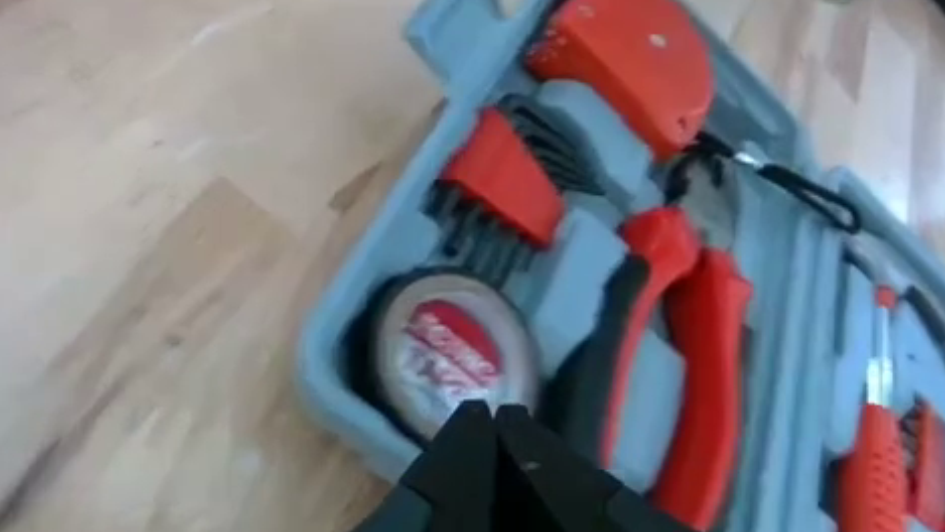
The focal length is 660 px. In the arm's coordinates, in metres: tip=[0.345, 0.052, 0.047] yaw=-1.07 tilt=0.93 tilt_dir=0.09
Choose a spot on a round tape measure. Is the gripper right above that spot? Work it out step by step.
Round tape measure: pixel (446, 349)
Where the gripper would land: (386, 490)
Gap right in the image ≈ 0.006 m
Gap up in the image ≈ 0.029 m
Image right, in the arm's axes = (cos(yaw), sin(yaw)) = (cos(-1.07), sin(-1.07)) = (0.480, -0.877)
Image up, in the arm's axes = (-sin(yaw), cos(yaw)) = (0.877, 0.480)
Move = gap right * image right + gap up * image up = 0.006 * (0.480, -0.877) + 0.029 * (0.877, 0.480) = (0.028, 0.009) m
Target = tip + move = (0.345, 0.052) + (0.028, 0.009) = (0.373, 0.061) m
Distance to move = sqrt(0.028^2 + 0.009^2) = 0.029 m
Lined up (within 0.02 m)? 0.029 >= 0.02, so no
